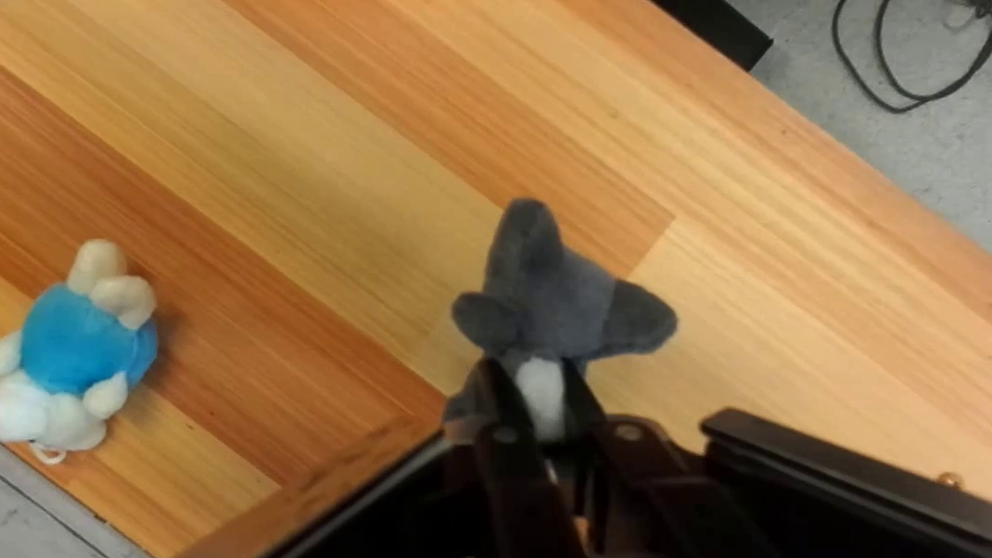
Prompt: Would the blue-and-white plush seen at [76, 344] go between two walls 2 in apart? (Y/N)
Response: Y

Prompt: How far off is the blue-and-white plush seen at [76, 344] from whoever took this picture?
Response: The depth of the blue-and-white plush seen at [76, 344] is 20.8 cm.

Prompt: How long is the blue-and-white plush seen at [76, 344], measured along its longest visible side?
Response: The length of the blue-and-white plush seen at [76, 344] is about 6.7 cm.

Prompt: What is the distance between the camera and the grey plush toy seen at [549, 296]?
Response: In this image, the depth of the grey plush toy seen at [549, 296] is roughly 17.2 cm.

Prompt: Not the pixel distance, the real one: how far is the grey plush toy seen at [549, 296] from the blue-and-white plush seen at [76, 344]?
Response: The straight-line distance between the grey plush toy seen at [549, 296] and the blue-and-white plush seen at [76, 344] is 14.3 cm.

